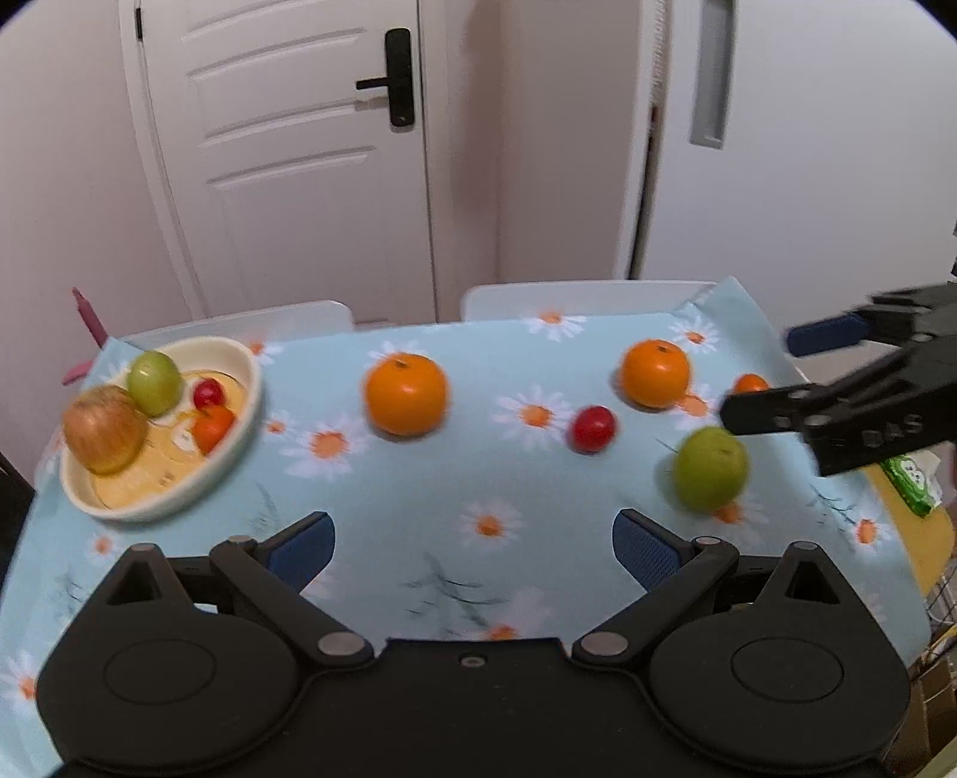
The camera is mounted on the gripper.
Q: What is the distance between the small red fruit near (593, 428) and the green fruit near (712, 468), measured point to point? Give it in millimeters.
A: around 85 mm
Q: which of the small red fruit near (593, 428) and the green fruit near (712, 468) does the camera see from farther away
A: the small red fruit
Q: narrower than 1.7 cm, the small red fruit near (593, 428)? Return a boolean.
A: false
